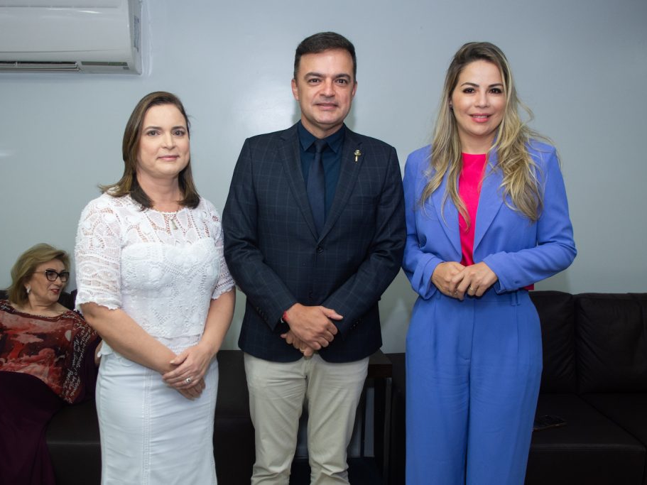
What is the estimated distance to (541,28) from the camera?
3013 millimetres

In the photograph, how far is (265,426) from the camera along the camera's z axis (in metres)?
1.91

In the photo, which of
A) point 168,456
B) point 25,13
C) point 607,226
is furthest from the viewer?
point 607,226

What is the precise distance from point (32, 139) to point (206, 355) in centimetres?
191

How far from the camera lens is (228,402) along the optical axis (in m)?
2.44

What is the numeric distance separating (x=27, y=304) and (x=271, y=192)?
1.52 metres

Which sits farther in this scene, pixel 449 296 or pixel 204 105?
pixel 204 105

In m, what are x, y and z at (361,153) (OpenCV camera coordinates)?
(0.13, -0.31, 1.92)

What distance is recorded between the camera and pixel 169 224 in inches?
64.1

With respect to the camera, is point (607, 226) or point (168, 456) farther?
point (607, 226)

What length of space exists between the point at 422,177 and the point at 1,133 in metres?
2.34

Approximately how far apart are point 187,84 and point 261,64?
1.33ft

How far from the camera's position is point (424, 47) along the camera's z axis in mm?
2963

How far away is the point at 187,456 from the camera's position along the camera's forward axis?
1674mm

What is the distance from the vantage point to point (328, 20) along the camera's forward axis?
2.90 m

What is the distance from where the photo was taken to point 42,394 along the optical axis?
234 cm

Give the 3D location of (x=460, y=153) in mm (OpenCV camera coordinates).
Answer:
(443, -290, 1777)

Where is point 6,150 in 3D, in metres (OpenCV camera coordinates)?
(-1.70, -0.49, 2.89)

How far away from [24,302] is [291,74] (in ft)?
5.79

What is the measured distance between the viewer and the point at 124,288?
1.58 metres

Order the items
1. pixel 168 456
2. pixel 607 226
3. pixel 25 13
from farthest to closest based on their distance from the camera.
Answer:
1. pixel 607 226
2. pixel 25 13
3. pixel 168 456

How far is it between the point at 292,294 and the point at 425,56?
1763 millimetres

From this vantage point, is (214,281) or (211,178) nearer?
(214,281)
